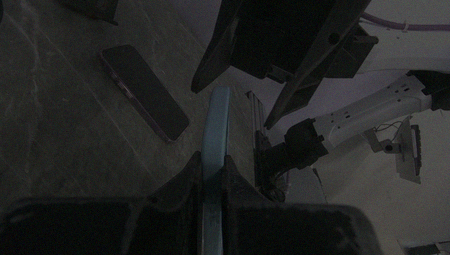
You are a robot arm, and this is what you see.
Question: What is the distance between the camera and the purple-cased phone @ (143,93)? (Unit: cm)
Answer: 30.6 cm

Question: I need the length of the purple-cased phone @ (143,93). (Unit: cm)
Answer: 14.6 cm

